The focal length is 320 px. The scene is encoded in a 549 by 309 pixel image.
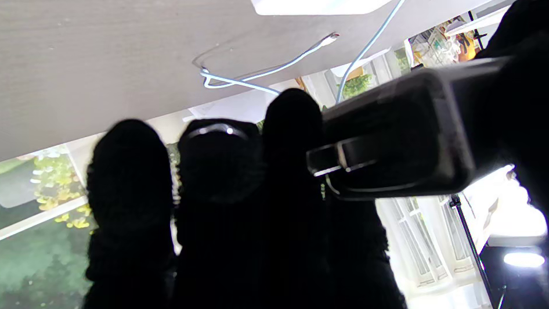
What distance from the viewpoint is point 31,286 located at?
1.320 feet

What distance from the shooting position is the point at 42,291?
0.410 meters

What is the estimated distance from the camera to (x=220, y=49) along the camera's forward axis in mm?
267

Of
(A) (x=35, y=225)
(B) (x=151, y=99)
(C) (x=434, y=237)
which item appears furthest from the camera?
(C) (x=434, y=237)

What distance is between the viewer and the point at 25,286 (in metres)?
0.398

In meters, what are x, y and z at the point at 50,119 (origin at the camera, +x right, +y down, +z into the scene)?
(-0.197, -0.030, 0.267)

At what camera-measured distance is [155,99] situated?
35.7 cm

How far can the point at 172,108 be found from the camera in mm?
463

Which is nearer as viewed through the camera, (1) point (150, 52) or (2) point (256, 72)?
(1) point (150, 52)

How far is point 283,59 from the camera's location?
1.422ft

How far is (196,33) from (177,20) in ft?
0.108

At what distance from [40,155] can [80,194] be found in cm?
7.6

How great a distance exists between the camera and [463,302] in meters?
1.105

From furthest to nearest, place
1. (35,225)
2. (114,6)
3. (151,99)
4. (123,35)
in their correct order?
(35,225) → (151,99) → (123,35) → (114,6)

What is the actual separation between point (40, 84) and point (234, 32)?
13.5 centimetres

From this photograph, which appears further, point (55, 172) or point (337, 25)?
point (55, 172)

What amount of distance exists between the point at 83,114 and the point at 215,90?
19.6 centimetres

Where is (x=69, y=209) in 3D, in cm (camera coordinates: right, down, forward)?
(-29.3, 7.8, 43.9)

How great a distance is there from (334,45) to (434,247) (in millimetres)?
882

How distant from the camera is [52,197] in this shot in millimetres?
425

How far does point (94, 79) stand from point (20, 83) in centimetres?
5.0

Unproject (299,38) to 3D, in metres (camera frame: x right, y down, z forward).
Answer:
(0.027, -0.127, 0.346)

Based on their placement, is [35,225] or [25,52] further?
[35,225]
